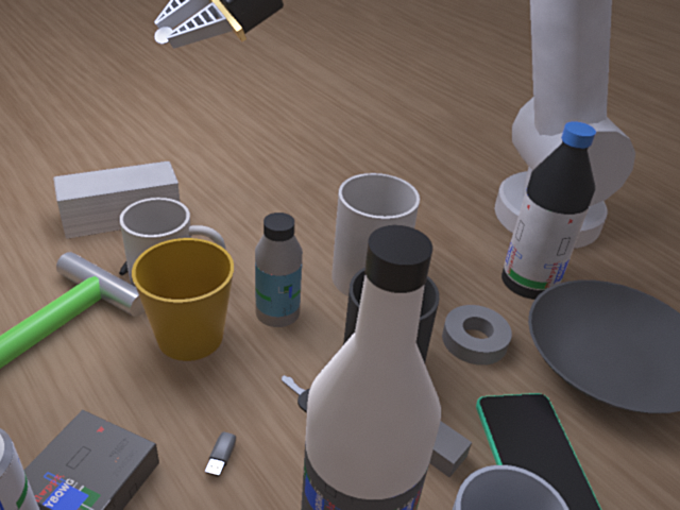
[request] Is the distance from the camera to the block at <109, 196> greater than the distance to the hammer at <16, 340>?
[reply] yes
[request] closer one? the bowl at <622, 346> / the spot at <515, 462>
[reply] spot at <515, 462>
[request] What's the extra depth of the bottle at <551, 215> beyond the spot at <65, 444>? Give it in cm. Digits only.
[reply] 15.1
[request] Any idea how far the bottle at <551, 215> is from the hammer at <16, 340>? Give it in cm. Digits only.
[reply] 53.5
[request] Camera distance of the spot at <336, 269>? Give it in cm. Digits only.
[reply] 71.7
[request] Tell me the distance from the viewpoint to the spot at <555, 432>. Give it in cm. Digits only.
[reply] 58.3
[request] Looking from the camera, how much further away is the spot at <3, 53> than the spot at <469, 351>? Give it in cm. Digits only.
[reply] 51.2
